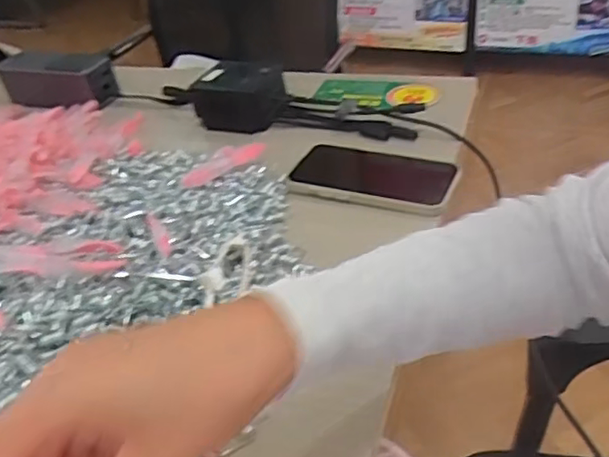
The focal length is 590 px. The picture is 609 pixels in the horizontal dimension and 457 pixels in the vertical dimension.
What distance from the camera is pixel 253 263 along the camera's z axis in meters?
0.448

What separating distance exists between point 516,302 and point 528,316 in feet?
0.054

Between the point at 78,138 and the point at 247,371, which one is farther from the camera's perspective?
the point at 78,138

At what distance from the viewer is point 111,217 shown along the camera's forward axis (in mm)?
510

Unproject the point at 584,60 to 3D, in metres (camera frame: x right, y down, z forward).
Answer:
(1.017, -0.609, 2.073)

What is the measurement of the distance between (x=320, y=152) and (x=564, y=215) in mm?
306

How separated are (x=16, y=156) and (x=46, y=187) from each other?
61mm

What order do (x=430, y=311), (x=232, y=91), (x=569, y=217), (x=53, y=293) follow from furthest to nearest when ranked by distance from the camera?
(x=232, y=91) > (x=53, y=293) > (x=569, y=217) > (x=430, y=311)

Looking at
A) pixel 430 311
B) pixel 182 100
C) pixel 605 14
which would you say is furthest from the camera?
pixel 605 14

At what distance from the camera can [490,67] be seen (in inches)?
85.93

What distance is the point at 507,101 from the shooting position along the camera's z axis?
80.53 inches

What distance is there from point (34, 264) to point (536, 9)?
2.109m

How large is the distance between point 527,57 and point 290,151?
1845 mm

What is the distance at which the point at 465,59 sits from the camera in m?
2.224

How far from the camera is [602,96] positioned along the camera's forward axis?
201.9 centimetres

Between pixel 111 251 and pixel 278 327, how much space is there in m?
0.259

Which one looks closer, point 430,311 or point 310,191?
point 430,311

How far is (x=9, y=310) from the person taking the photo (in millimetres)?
413

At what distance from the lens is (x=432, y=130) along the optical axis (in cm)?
58.0

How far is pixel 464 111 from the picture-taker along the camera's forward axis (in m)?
0.683

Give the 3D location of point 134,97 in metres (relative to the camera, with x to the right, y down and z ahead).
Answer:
(-0.195, -0.152, 0.736)

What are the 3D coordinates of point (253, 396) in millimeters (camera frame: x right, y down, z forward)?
(-18, 62, 220)
